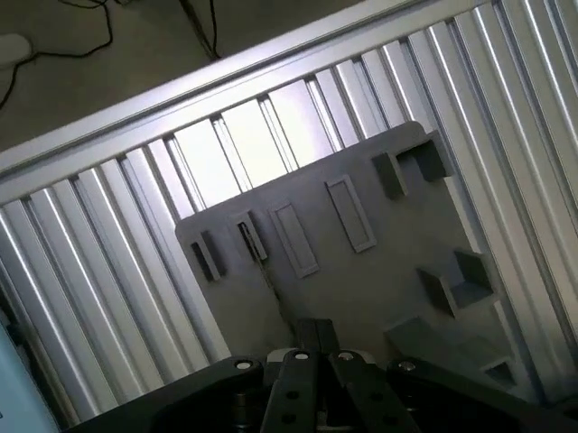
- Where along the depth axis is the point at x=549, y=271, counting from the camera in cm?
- 29.0 centimetres.
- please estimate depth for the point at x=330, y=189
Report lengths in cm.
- 26.5 centimetres.
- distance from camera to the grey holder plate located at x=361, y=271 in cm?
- 27.6 centimetres.
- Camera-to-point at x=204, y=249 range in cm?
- 24.8 centimetres.
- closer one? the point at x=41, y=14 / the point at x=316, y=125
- The point at x=316, y=125.
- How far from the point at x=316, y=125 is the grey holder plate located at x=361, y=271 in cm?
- 11.8 centimetres.
